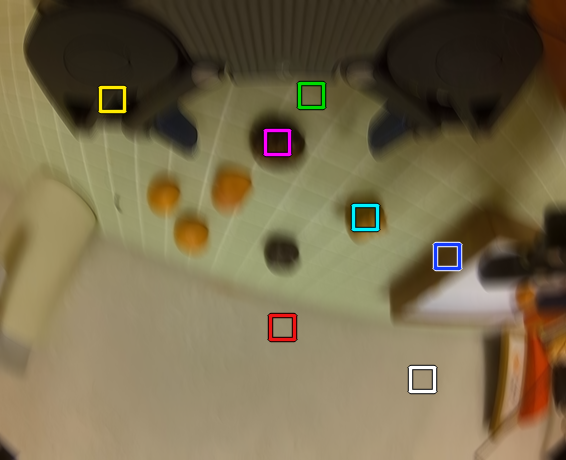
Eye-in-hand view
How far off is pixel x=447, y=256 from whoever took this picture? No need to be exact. approximately 254 mm
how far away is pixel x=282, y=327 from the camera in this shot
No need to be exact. approximately 427 mm
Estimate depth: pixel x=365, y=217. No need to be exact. approximately 213 mm
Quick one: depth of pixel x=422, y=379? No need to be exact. approximately 452 mm
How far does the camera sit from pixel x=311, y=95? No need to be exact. approximately 165 mm
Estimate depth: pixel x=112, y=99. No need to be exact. approximately 60 mm
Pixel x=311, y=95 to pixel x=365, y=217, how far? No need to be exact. approximately 108 mm
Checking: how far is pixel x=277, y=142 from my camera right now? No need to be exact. approximately 174 mm
